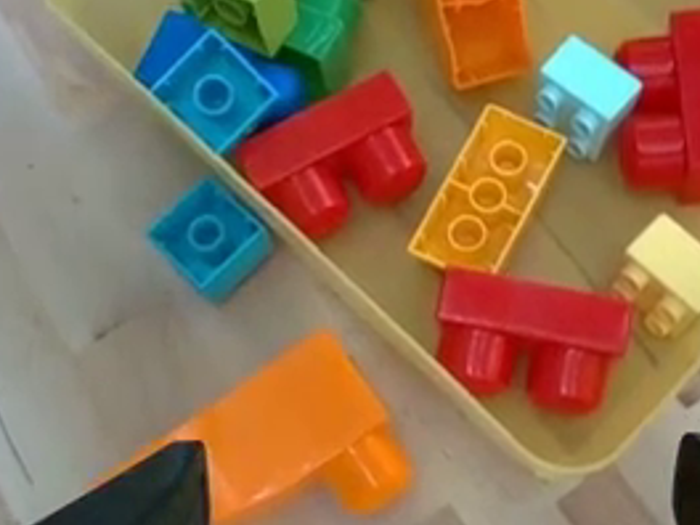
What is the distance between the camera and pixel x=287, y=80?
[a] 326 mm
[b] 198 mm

a

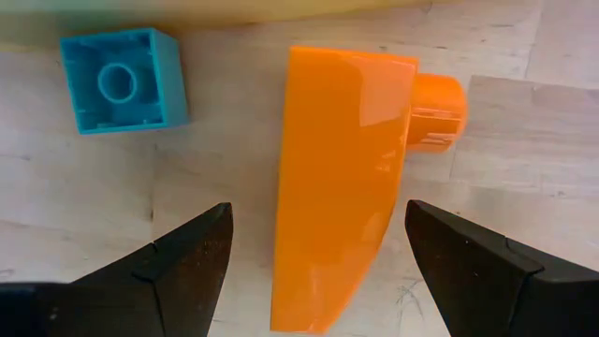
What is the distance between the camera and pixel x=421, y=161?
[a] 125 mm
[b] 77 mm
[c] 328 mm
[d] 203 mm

a

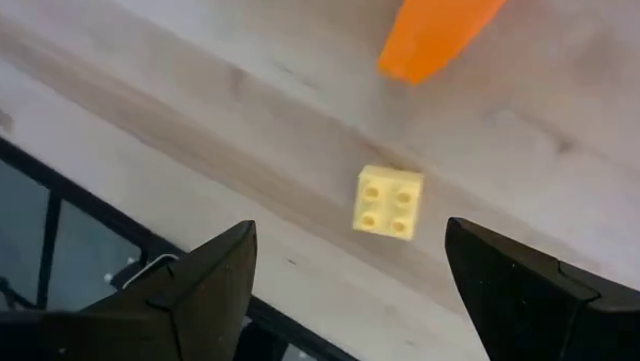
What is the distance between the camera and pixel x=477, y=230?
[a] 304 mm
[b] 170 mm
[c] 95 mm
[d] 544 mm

c

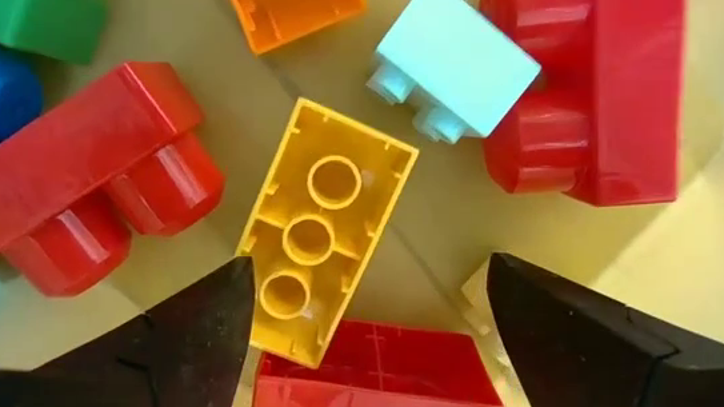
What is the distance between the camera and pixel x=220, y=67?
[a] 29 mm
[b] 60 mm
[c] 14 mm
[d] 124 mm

d

